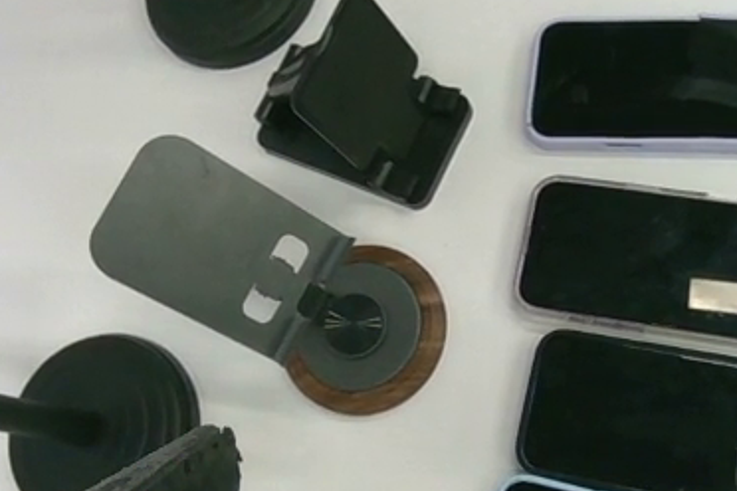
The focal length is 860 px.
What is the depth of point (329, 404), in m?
0.457
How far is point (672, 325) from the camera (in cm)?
42.7
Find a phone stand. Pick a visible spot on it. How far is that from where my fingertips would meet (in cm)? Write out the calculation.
Where the fingertips would meet: pixel (483, 444), depth ≈ 14.9 cm
Phone stand: pixel (355, 117), depth ≈ 42.6 cm
Ahead = object depth - fingertip depth = 42.6 - 14.9 = 27.7 cm
Right of the fingertips ≈ -6.8 cm
Down from the fingertips ≈ -12.8 cm
Distance = √(ahead² + right² + down²) = √(27.7² + (-6.8)² + (-12.8)²) = 31.3 cm
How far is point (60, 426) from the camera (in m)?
0.439
